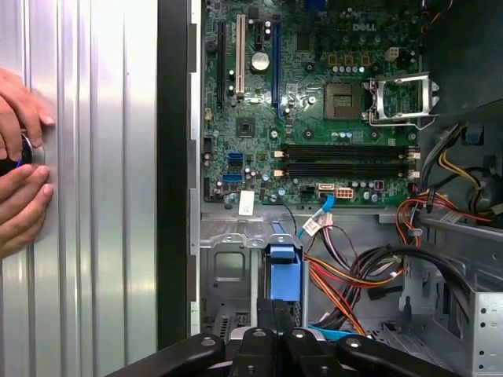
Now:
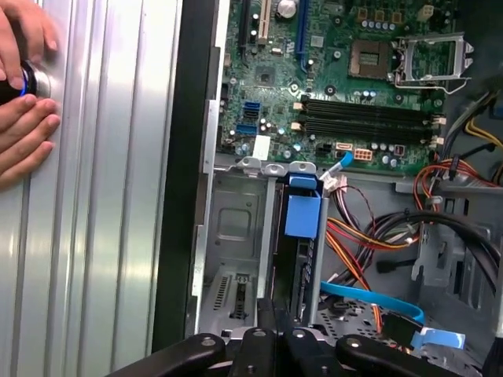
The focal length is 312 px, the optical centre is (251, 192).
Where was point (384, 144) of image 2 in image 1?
[364, 181]
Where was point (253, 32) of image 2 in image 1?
[230, 87]
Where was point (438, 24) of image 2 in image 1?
[405, 63]
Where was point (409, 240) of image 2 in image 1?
[394, 274]
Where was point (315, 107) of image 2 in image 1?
[295, 151]
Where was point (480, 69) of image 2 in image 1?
[447, 105]
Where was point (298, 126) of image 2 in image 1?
[280, 173]
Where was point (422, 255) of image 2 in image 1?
[407, 286]
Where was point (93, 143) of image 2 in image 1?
[89, 201]
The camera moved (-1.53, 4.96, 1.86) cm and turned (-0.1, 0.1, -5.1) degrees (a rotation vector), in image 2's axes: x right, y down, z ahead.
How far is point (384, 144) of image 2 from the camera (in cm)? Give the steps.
In image 1: (364, 181)
Lens distortion: small
With the camera's turn undone = (364, 181) rotated by (0.1, -0.1, 5.1) degrees = (364, 191)
Parallax in y = 191 - 144 = 47 px
Pixels from centre = 191 - 192 = -1 px
Depth = (focal length × move down - pixels from centre × move ahead) / parallax = (312 × 4.96 - (-1) × 1.86) / 47 = (1547.52 - (-1.86)) / 47 = 1549.38 / 47 = 33.0 cm
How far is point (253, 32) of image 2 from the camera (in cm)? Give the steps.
In image 1: (230, 87)
Lens distortion: small
With the camera's turn undone = (230, 87) rotated by (0.1, -0.1, 5.1) degrees = (239, 85)
Parallax in y = 85 - 32 = 53 px
Pixels from centre = 85 - 192 = -107 px
Depth = (focal length × move down - pixels from centre × move ahead) / parallax = (312 × 4.96 - (-107) × 1.86) / 53 = (1547.52 - (-199.02)) / 53 = 1746.54 / 53 = 33.0 cm
